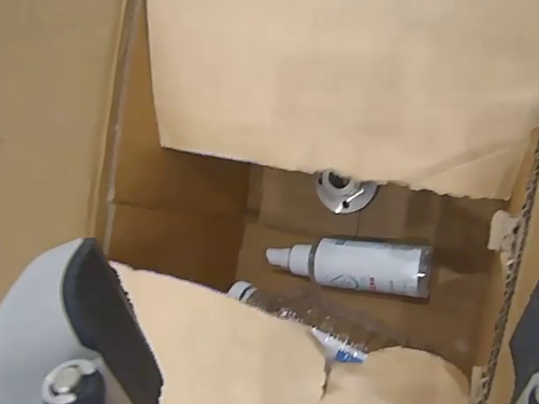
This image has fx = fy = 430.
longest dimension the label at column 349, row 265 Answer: 0.086 meters
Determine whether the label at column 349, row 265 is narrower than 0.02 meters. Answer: no
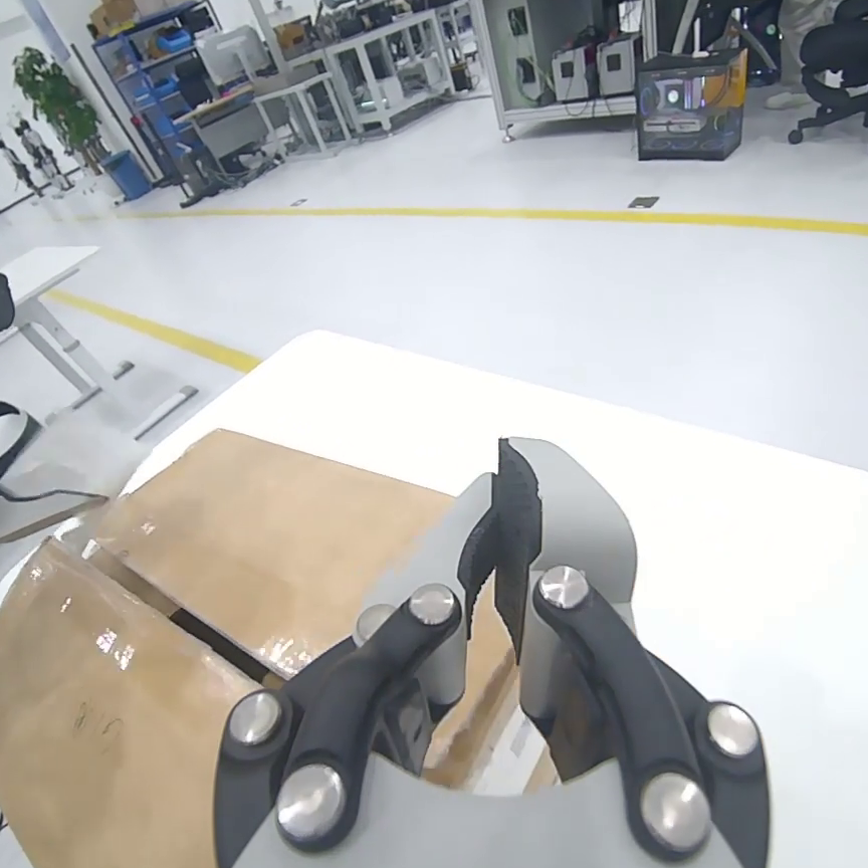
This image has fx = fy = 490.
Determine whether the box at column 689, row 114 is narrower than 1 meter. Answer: yes
